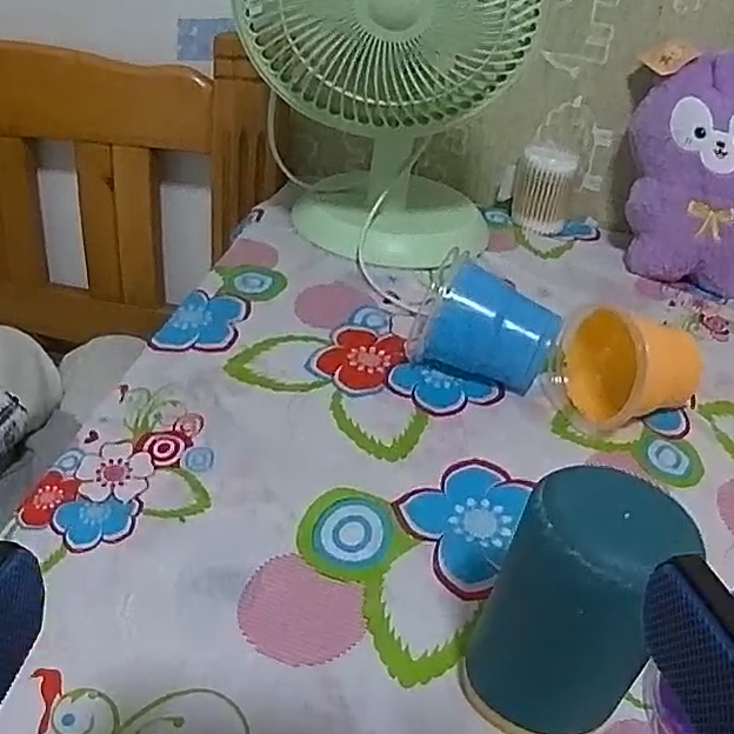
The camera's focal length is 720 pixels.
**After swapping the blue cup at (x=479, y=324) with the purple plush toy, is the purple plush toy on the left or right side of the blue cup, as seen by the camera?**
left

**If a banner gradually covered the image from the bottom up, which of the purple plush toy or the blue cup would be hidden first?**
the blue cup

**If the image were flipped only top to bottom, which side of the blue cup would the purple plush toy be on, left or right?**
right

